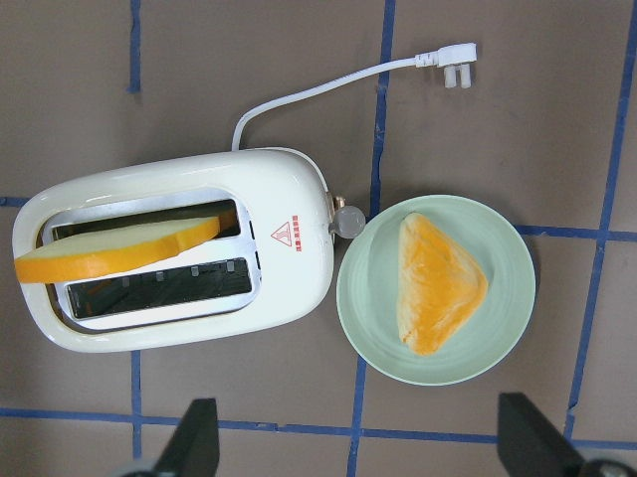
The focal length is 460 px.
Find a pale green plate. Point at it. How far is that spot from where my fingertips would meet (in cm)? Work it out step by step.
Where the fingertips would meet: pixel (354, 405), depth ≈ 16.0 cm
Pale green plate: pixel (368, 275), depth ≈ 48.2 cm
Forward = object depth − fingertip depth = 48.2 − 16.0 = 32.2 cm
Right of the fingertips ≈ 3.8 cm
Down from the fingertips ≈ -1.9 cm
Distance = √(forward² + right² + down²) = √(32.2² + 3.8² + (-1.9)²) = 32.5 cm
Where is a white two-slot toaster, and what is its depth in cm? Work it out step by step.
Location: (257, 277)
Opposite edges: (177, 159), (204, 339)
Apparent span = √((204 − 177)² + (339 − 159)²) = 182 px
True span ≈ 12.9 cm
Depth = focal length × true span / apparent span = 460 × 12.9 / 182 = 32.6 cm
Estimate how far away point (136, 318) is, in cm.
33.2
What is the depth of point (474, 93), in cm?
45.4
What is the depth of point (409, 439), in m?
0.520
